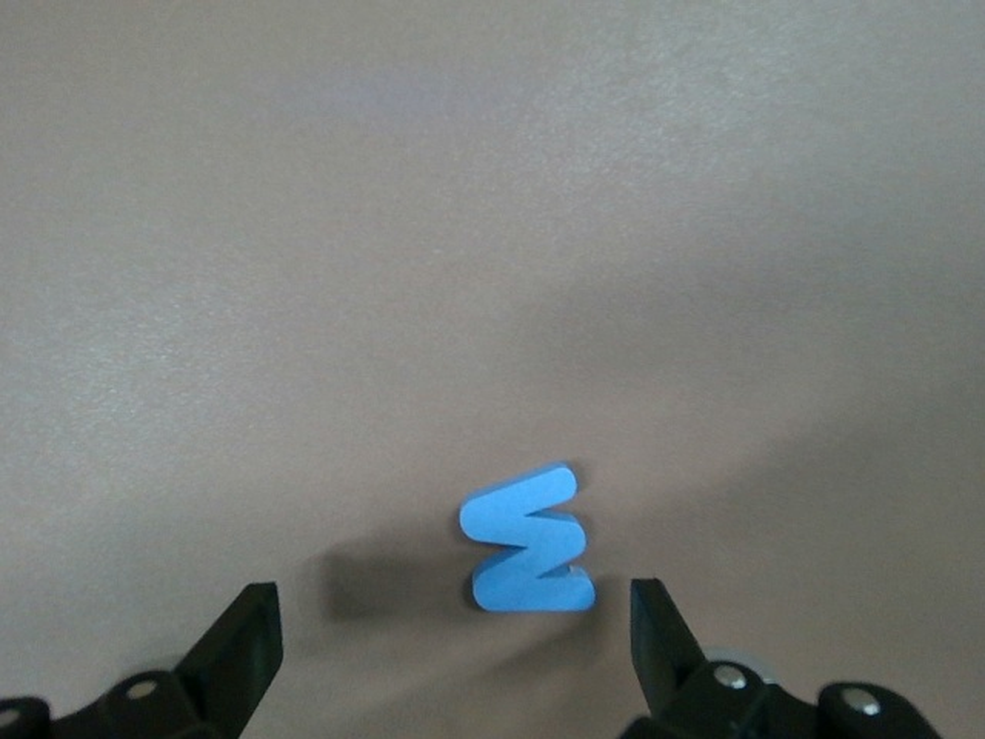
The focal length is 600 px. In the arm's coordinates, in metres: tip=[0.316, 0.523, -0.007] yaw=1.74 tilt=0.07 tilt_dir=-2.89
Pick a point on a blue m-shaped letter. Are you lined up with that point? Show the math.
Blue m-shaped letter: at (531, 576)
Going straight down, the gripper lands at: (456, 588)
Error right in the picture ≈ 0.020 m
Error up in the picture ≈ 0.006 m
Picture right, in the arm's axes = (cos(yaw), sin(yaw)) = (cos(1.74), sin(1.74)) = (-0.168, 0.986)
Picture up, in the arm's axes = (-sin(yaw), cos(yaw)) = (-0.986, -0.168)
Move = error right · picture right + error up · picture up = 0.020 · (-0.168, 0.986) + 0.006 · (-0.986, -0.168) = (-0.009, 0.019) m
New position = tip + move = (0.316, 0.523) + (-0.009, 0.019) = (0.307, 0.542) m
Distance to move = √((-0.009)² + 0.019²) = 0.021 m
Lined up (within 0.02 m)? 0.021 ≥ 0.02, so no
